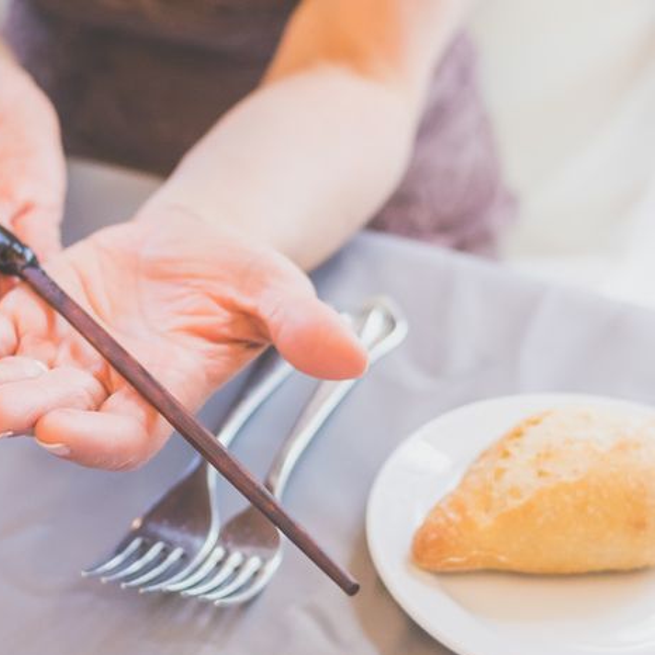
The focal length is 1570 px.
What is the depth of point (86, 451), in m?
0.654
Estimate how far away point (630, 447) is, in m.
0.725
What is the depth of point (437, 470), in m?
0.756
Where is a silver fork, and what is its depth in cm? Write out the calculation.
Position in the image: (249, 526)
Edge pixels: (210, 599), (392, 304)
Size in pixels = √((392 - 210)² + (599 - 304)²) = 347 px
True size ≈ 16.0 cm
Depth = focal length × true size / size in pixels = 1570 × 16.0 / 347 = 72.4 cm
